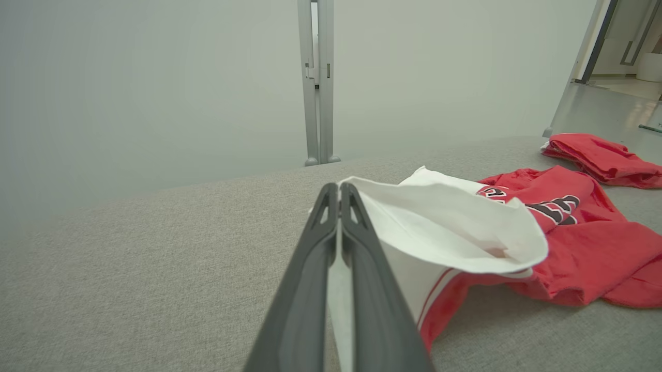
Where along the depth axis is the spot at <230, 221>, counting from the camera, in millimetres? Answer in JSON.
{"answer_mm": 304}

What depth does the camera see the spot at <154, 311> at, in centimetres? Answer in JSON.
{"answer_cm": 20.7}

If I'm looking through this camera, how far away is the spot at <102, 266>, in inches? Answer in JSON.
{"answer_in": 9.8}

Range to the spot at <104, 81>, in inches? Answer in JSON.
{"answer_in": 21.0}

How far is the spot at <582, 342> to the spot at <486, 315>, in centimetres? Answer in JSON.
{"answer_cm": 7.4}

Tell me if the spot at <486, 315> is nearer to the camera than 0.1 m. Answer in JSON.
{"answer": false}

